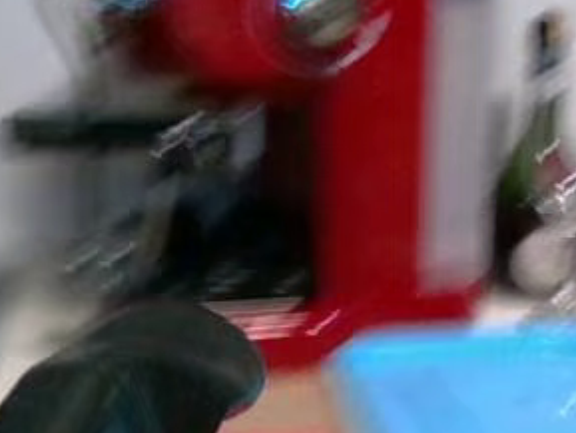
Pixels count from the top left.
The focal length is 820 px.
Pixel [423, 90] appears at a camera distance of 49.8 cm.
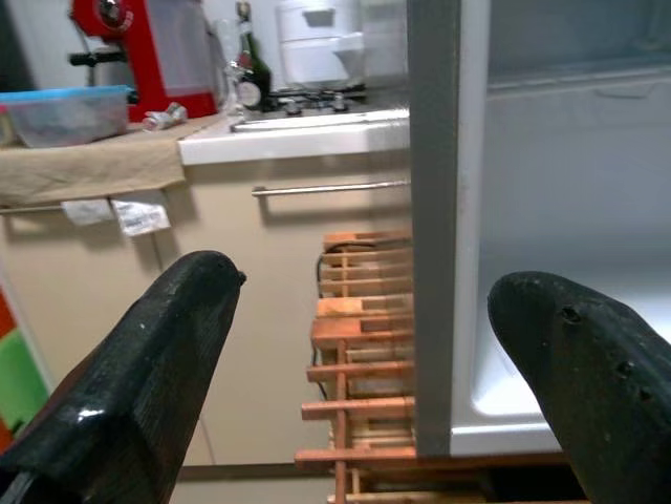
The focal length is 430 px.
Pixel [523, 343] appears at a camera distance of 9.0 cm.
